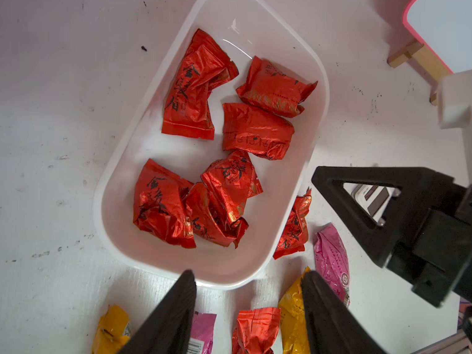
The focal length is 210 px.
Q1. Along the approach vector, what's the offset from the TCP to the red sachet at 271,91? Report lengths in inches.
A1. 6.9 inches.

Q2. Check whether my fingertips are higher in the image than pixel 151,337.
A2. Yep.

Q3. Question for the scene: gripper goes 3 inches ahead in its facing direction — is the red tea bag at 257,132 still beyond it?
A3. Yep.

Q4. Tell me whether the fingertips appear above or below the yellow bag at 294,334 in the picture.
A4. Above.

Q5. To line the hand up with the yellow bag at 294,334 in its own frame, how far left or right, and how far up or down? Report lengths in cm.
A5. Right 5.9 centimeters, down 20.9 centimeters.

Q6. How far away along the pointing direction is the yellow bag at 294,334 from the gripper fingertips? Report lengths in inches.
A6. 3.2 inches.

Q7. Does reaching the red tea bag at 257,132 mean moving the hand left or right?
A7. Right.

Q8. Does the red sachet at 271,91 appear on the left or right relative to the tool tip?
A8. Right.

